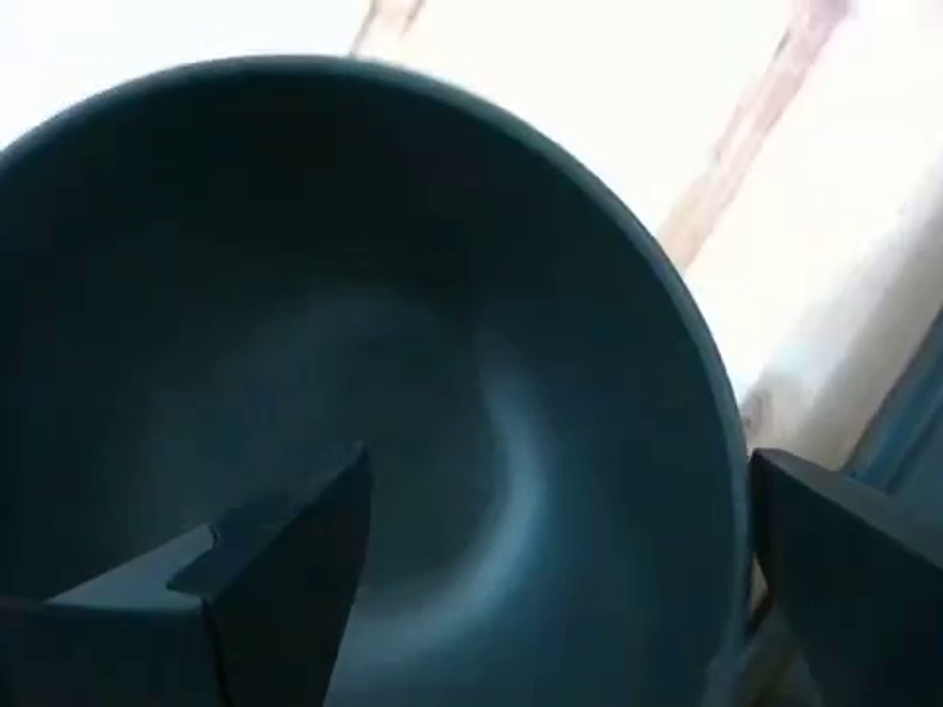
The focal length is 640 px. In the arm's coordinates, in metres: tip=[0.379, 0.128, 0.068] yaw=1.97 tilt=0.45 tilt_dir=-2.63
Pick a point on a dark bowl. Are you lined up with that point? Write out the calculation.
Dark bowl: at (283, 264)
Going straight down, the gripper lands at: (553, 456)
Gap right in the image: about -0.065 m
Gap up in the image: about 0.046 m
Image right, in the arm's axes = (cos(yaw), sin(yaw)) = (cos(1.97), sin(1.97)) = (-0.389, 0.921)
Image up, in the arm's axes = (-sin(yaw), cos(yaw)) = (-0.921, -0.389)
Move = gap right * image right + gap up * image up = -0.065 * (-0.389, 0.921) + 0.046 * (-0.921, -0.389) = (-0.017, -0.078) m
Goal = tip + move = (0.379, 0.128) + (-0.017, -0.078) = (0.362, 0.050) m
Length of the move = sqrt((-0.017)^2 + (-0.078)^2) = 0.080 m
Lined up (within 0.02 m)? 0.080 >= 0.02, so no
